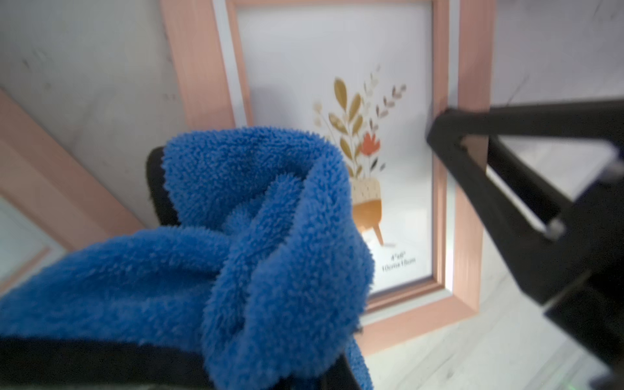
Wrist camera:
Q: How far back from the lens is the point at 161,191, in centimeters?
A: 7.5 cm
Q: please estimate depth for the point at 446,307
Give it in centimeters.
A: 14.1 cm
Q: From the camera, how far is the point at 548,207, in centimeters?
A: 9.4 cm
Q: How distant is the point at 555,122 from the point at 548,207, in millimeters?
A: 42 mm
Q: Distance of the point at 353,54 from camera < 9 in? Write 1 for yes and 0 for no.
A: 1
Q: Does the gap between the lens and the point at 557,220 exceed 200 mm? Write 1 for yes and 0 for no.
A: 0
